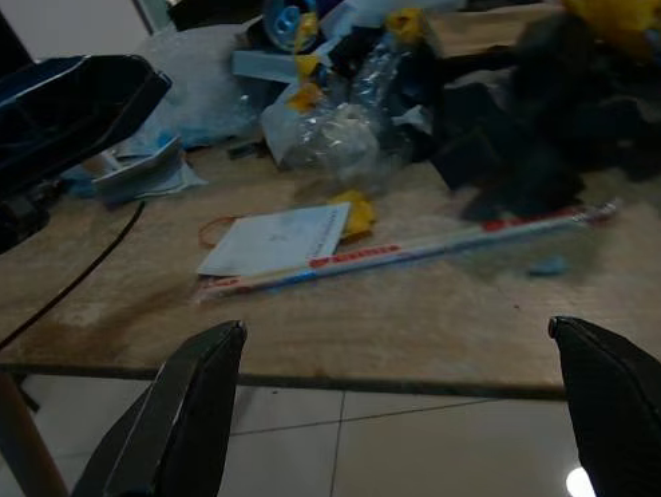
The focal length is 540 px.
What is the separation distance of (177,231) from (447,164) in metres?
0.21

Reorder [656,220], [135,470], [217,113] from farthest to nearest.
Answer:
[217,113]
[656,220]
[135,470]

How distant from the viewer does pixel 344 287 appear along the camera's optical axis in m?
0.28

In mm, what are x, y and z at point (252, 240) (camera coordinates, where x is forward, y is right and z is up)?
(348, -49, 5)

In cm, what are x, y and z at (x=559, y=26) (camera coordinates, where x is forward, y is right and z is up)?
(24.5, 10.3, 10.0)

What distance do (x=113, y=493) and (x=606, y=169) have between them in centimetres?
27.5

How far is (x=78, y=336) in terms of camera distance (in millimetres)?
320

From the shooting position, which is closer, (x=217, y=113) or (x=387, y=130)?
(x=387, y=130)

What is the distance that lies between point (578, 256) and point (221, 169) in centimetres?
32.0

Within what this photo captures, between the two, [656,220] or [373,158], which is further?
[373,158]

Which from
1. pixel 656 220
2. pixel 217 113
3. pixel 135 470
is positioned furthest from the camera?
pixel 217 113

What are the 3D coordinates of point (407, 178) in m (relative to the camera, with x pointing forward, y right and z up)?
(0.344, 0.048, 0.043)

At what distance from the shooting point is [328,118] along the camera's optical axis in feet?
1.15

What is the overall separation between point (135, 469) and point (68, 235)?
447 mm

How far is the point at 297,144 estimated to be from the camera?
14.74 inches

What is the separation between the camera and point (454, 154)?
0.900 feet

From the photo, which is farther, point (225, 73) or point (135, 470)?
point (225, 73)

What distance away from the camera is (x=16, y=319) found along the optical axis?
14.19 inches

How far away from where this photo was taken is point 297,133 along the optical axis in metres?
0.38

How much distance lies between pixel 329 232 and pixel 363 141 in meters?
0.06

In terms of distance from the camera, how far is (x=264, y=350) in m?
0.26

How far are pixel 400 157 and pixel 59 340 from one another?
230mm

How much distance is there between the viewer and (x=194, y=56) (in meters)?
0.54
